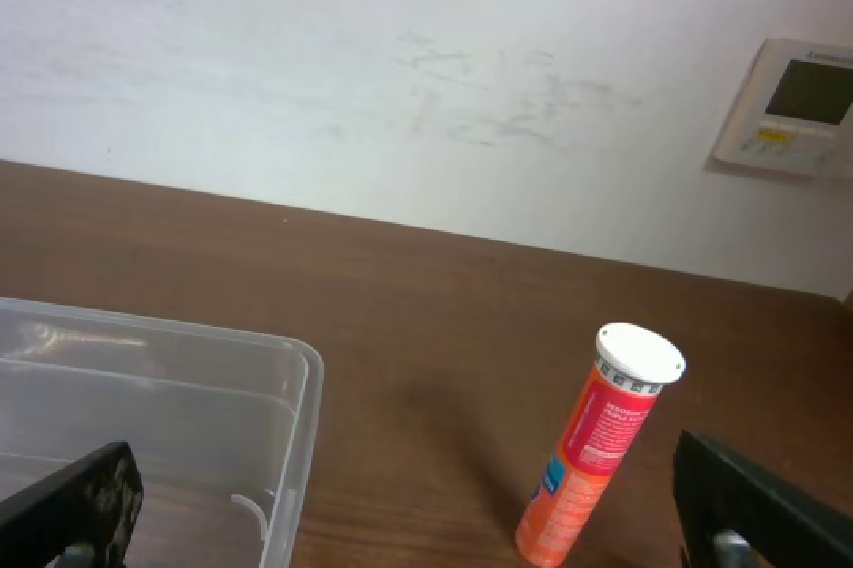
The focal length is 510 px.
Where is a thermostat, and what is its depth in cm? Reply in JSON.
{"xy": [812, 119], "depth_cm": 55.8}
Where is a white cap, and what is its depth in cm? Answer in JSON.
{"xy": [637, 352], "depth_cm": 20.6}
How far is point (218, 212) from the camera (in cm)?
59.2
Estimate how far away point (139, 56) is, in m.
0.561
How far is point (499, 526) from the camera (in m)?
0.285
